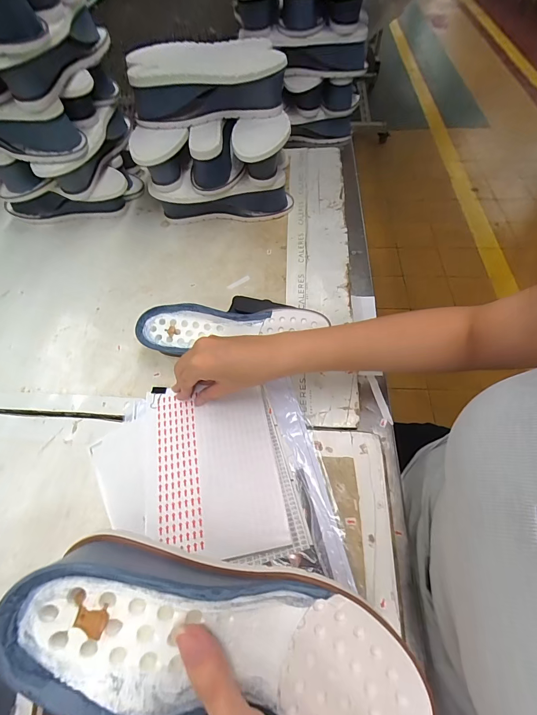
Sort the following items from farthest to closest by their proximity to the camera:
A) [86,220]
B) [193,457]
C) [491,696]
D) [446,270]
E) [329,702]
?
[446,270]
[86,220]
[193,457]
[329,702]
[491,696]

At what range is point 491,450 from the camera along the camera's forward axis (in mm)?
223

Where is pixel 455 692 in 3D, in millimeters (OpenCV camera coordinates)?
(163, 292, 292)

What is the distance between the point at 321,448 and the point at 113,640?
27.1cm

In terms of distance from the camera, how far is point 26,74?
0.443m

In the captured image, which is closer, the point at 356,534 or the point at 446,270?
the point at 356,534

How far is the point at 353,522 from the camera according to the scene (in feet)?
1.166

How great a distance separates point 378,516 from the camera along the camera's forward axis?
359 mm

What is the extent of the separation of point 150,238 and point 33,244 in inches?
8.35

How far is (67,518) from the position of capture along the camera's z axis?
37.1 centimetres

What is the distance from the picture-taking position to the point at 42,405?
449 millimetres

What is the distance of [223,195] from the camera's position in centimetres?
58.0

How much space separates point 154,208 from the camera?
663mm

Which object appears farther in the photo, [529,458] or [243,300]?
[243,300]

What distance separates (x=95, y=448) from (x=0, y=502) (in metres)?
0.112

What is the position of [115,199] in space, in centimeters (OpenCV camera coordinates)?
(-28.1, -29.0, 61.4)

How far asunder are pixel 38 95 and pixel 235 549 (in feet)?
2.103

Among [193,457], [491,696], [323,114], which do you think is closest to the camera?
[491,696]

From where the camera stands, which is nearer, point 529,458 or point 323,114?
point 529,458

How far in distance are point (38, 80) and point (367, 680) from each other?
73.3 centimetres

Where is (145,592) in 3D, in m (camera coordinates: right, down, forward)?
(-0.063, 0.122, 0.173)

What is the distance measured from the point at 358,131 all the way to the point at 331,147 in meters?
1.742

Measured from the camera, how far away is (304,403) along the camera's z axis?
436 millimetres
